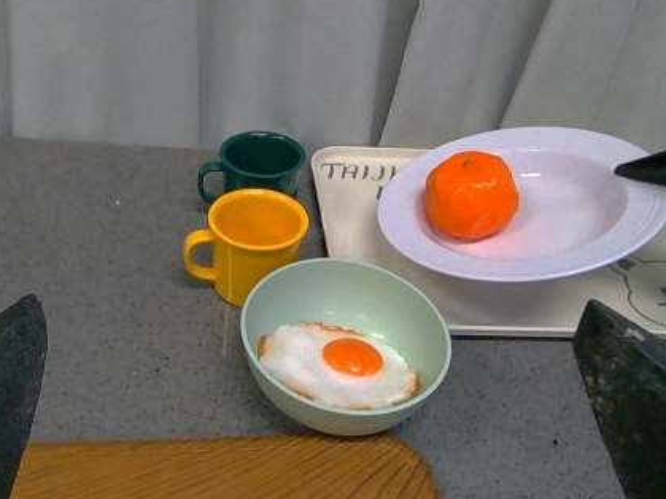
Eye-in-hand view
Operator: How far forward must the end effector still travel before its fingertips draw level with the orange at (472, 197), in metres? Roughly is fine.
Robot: 0.35 metres
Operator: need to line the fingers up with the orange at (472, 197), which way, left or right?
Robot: Right
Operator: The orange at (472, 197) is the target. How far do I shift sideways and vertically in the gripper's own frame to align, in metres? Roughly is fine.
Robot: Right by 0.17 metres and down by 0.18 metres
